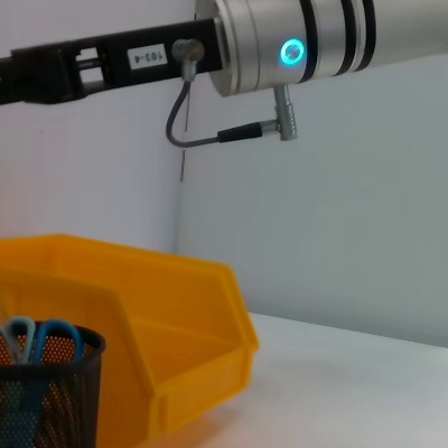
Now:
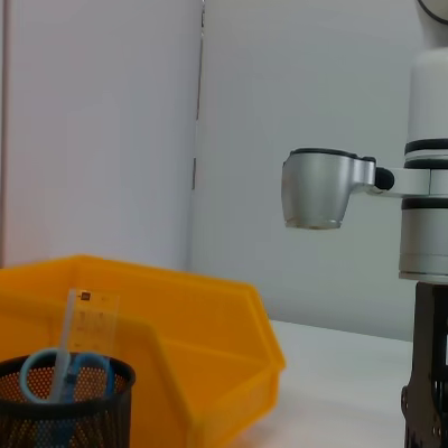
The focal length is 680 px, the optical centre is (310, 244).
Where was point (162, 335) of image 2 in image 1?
[137, 315]
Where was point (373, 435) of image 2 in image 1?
[346, 421]
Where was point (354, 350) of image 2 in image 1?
[336, 343]
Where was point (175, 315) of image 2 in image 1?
[150, 294]
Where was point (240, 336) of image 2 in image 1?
[214, 316]
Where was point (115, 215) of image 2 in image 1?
[99, 199]
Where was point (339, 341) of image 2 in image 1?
[322, 334]
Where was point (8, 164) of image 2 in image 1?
out of view
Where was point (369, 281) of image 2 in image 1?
[354, 277]
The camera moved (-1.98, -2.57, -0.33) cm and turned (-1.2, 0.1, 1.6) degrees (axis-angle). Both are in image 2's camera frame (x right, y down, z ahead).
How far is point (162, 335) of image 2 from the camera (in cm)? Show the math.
In image 1: (137, 315)
Lens distortion: small
With the camera's turn undone = (137, 315) rotated by (1.2, -0.1, -1.6) degrees = (138, 305)
Shift in y = 305 − 335 = -30 px
Pixels from centre = 305 − 244 = 61 px
Depth = (focal length × move down − pixels from centre × move ahead) ÷ shift = (680 × (-2.57) − 61 × (-0.33)) ÷ (-30) = (-1747.6 − (-20.13)) ÷ (-30) = -1727.47 ÷ (-30) = 57.6 cm
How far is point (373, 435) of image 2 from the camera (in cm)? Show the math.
In image 1: (346, 421)
Lens distortion: small
With the camera's turn undone = (346, 421) rotated by (1.2, -0.1, -1.6) degrees = (349, 405)
Shift in y = 405 − 435 = -30 px
Pixels from centre = 405 − 244 = 161 px
Depth = (focal length × move down − pixels from centre × move ahead) ÷ shift = (680 × (-2.57) − 161 × (-0.33)) ÷ (-30) = (-1747.6 − (-53.13)) ÷ (-30) = -1694.47 ÷ (-30) = 56.5 cm
